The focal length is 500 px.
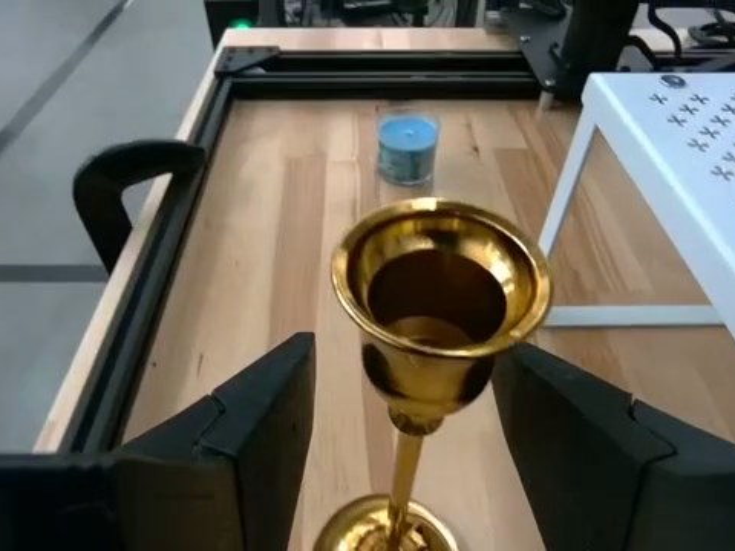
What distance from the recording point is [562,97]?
487 mm

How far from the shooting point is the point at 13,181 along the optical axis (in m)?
1.845

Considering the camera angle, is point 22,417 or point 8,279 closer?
point 22,417

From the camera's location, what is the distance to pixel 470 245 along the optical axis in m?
0.089

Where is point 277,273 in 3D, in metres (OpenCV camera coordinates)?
(-0.061, -0.002, 0.338)

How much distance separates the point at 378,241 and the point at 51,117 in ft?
8.580

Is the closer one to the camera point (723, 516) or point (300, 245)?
point (723, 516)

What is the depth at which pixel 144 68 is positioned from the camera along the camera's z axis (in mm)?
2500

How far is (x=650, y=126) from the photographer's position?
176 mm

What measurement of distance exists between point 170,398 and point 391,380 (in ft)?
0.743

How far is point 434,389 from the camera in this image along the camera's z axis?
0.078 meters

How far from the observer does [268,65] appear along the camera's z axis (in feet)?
1.717

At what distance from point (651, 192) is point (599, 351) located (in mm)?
159

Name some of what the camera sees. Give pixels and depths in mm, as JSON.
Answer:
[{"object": "gold candle stick holder", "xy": [441, 308], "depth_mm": 95}]

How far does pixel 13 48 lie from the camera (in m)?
2.666

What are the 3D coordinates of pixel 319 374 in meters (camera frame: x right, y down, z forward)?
(-0.028, 0.057, 0.284)

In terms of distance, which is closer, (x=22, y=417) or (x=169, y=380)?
(x=169, y=380)

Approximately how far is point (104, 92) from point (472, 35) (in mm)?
2287
